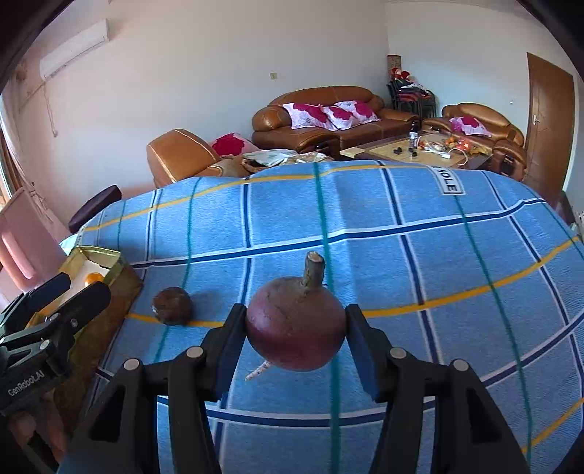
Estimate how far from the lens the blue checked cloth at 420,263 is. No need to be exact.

approx. 181 mm

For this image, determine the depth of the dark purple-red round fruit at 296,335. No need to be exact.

approx. 90 mm

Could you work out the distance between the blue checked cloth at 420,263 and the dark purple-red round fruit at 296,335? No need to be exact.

approx. 147 mm

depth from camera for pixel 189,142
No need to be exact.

approx. 1041 mm

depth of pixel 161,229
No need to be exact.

approx. 258 mm

